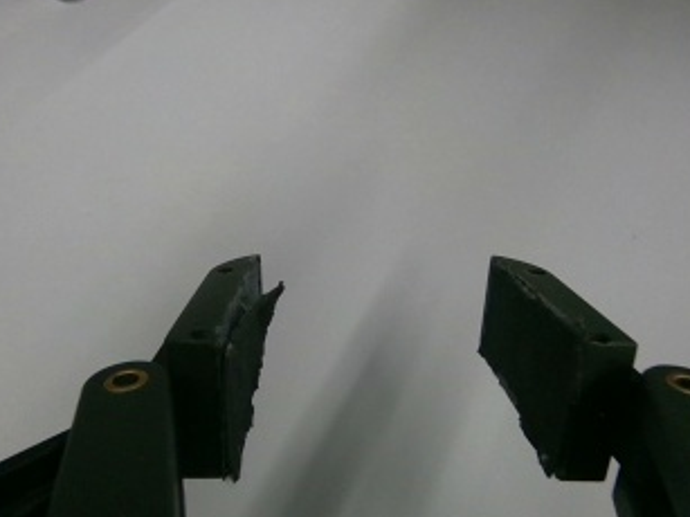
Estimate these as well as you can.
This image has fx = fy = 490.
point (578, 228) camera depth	18.9 cm
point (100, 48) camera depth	22.4 cm
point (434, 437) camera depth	14.9 cm
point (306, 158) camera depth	19.9 cm
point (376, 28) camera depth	24.0 cm
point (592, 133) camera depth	21.3 cm
